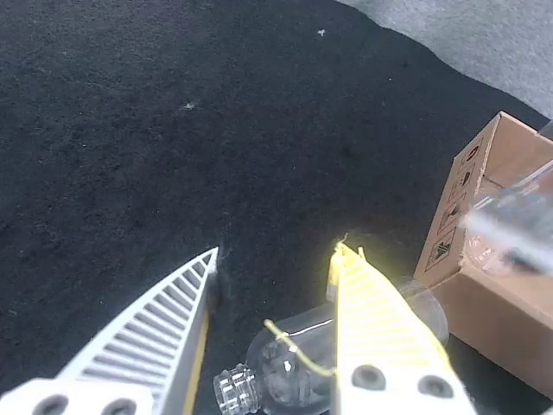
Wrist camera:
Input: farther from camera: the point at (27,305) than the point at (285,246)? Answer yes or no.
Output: No.
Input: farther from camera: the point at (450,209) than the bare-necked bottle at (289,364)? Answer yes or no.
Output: Yes.
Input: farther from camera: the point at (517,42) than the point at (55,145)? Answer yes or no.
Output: Yes.
